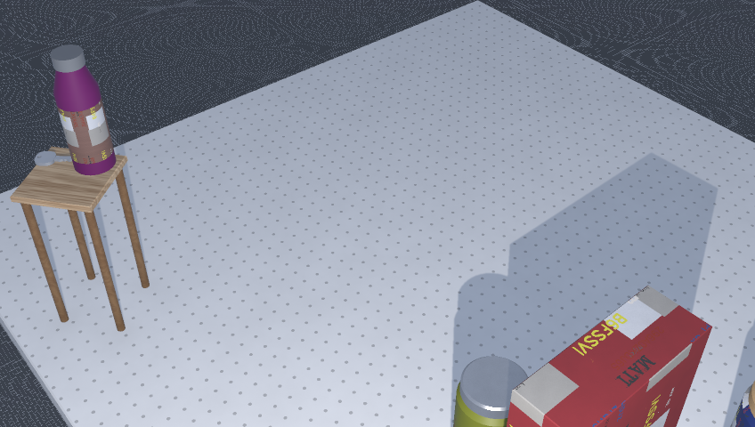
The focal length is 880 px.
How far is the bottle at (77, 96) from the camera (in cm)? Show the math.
Physical size ≈ 13.5 cm
Edge pixels: (65, 45), (97, 173)
Size in the image = √((97 - 65)² + (173 - 45)²) = 132 px
Depth = focal length × physical size / size in the image = 880 × 13.5 / 132 = 90.0 cm
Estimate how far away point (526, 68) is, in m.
1.433
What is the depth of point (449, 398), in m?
0.927
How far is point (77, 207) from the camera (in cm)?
87.7
